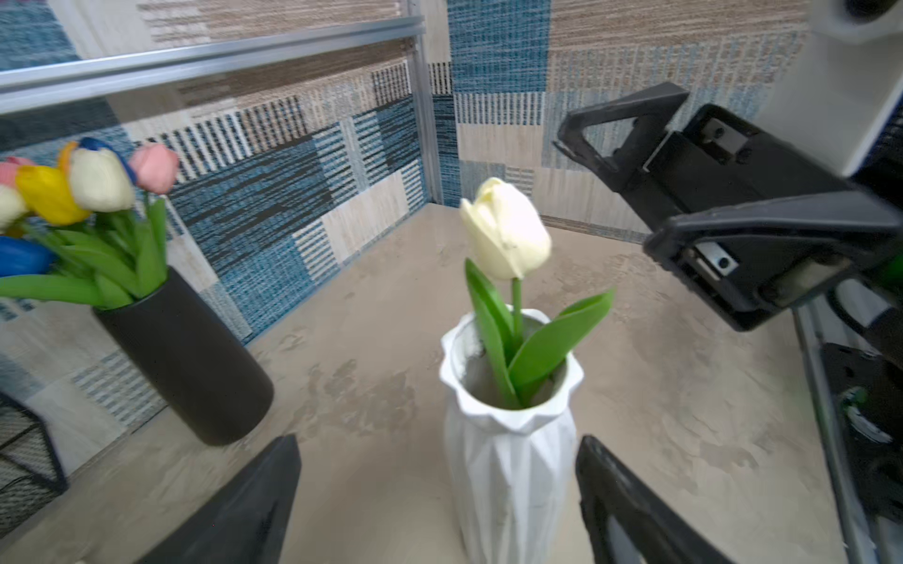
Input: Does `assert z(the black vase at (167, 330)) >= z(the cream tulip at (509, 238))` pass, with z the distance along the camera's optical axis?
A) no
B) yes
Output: B)
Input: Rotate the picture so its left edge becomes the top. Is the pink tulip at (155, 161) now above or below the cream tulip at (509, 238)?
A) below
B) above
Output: B)
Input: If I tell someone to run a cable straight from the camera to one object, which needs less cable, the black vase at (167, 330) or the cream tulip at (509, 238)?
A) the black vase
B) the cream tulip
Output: B)
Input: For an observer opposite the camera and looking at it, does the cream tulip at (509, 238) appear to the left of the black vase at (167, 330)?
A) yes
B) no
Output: A)
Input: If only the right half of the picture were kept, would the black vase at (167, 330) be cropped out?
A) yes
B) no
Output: A)
